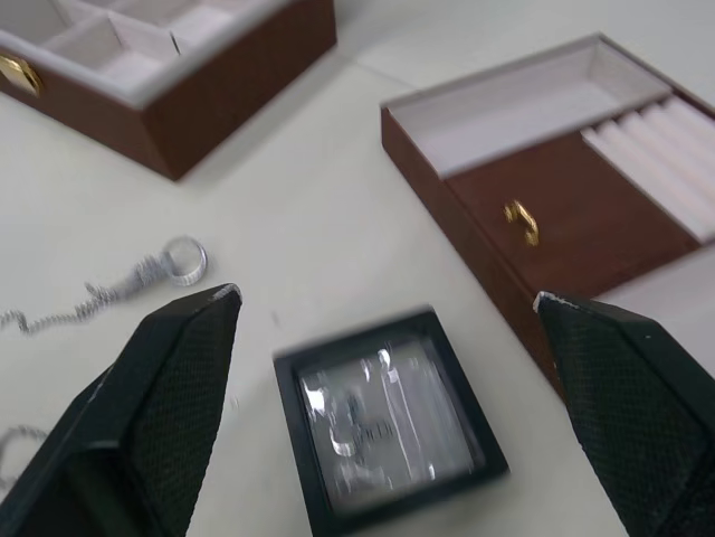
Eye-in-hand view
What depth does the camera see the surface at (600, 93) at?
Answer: 26.8 cm.
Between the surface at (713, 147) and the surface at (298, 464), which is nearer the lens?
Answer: The surface at (298, 464).
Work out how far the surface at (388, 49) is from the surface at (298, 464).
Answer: 30.3 cm.
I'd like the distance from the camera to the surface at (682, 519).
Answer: 6.1 cm.
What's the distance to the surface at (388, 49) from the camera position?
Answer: 33.5 cm.
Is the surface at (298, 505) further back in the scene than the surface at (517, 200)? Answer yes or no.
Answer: No.
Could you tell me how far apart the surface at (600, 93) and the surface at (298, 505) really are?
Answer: 28.2 cm.
